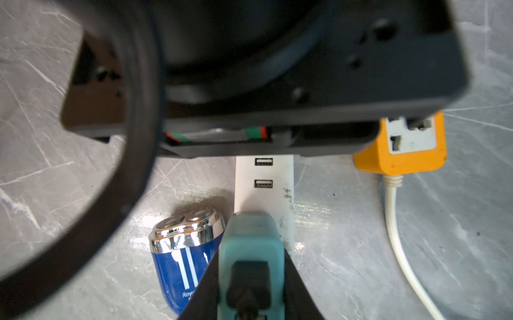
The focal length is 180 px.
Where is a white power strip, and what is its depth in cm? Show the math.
Pixel: (264, 177)
Opposite edges: (234, 205), (293, 204)
Apparent size = √((293 − 234)² + (205 − 204)²) = 59 px
Actual size ≈ 4.1 cm
Distance from the camera = focal length × actual size ÷ apparent size = 180 × 4.1 ÷ 59 = 12.5 cm
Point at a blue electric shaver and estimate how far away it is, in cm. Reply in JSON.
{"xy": [180, 257], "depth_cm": 12.5}
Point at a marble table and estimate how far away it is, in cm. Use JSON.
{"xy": [346, 249], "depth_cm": 16.0}
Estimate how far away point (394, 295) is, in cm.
16.1
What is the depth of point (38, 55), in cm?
15.5
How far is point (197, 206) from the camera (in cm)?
15.8
